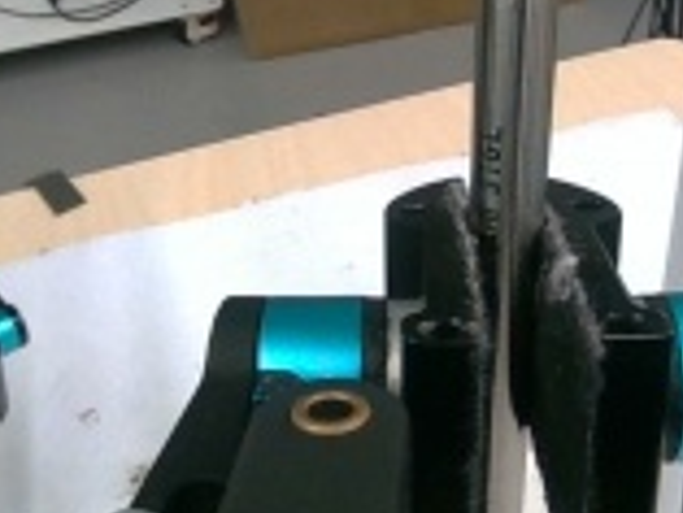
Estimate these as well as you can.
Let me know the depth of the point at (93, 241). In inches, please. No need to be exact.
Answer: 22 in.
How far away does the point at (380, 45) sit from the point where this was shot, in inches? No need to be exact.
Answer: 79 in.
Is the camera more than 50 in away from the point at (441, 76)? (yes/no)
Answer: Yes.
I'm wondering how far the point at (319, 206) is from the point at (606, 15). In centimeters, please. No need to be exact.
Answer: 161 cm.
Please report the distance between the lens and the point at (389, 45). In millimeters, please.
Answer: 2006 mm.
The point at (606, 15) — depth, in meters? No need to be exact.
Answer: 1.97 m.
